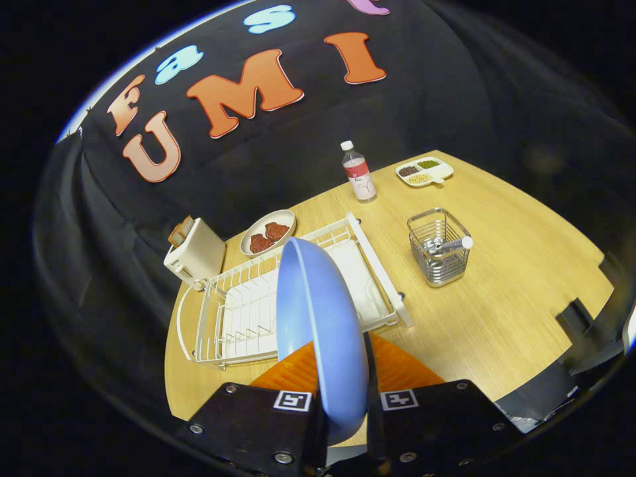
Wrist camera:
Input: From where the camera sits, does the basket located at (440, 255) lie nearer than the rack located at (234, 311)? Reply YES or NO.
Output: YES.
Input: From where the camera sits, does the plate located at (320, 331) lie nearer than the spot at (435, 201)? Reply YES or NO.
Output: YES.
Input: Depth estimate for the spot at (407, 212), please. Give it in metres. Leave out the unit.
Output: 0.469
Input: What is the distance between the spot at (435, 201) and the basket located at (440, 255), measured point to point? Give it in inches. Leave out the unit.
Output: 10.5
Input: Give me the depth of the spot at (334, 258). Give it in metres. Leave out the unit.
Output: 0.455
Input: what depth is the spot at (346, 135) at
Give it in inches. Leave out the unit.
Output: 26.2
